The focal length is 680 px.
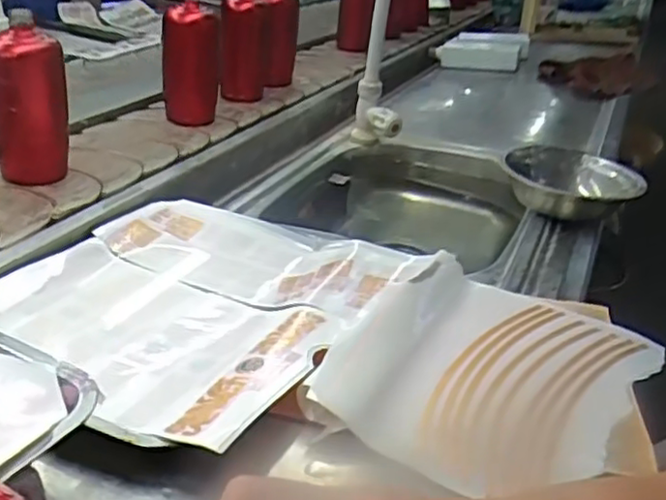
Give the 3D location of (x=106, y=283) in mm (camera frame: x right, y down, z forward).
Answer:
(-215, 32, 636)

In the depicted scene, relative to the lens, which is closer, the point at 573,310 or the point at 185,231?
the point at 573,310

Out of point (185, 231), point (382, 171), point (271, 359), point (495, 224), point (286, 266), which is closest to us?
point (271, 359)

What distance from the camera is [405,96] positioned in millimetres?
1286

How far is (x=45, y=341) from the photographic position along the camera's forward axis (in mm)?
541

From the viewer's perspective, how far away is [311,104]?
3.722 feet

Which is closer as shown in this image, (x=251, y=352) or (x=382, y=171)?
(x=251, y=352)

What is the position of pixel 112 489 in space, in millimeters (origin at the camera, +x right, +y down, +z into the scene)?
(-140, 152, 425)

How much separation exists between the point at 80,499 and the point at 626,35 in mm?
2043

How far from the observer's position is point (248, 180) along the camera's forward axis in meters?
0.954

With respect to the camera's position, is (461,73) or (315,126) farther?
(461,73)

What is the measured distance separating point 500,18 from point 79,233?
169.7 centimetres

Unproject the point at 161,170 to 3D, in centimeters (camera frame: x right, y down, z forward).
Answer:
(-21.5, -10.0, 84.1)

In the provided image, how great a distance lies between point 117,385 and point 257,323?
12.8 centimetres

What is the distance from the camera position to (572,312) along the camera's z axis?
0.621 meters

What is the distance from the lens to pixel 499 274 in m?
0.712

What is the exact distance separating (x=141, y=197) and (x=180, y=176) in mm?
67

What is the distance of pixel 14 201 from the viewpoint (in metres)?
0.746

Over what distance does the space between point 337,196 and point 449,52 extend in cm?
84.1

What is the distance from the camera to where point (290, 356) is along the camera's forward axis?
50.6 centimetres

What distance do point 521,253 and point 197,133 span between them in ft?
1.756

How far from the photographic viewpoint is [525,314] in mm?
616

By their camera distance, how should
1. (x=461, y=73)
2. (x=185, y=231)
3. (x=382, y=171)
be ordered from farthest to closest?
(x=461, y=73)
(x=382, y=171)
(x=185, y=231)
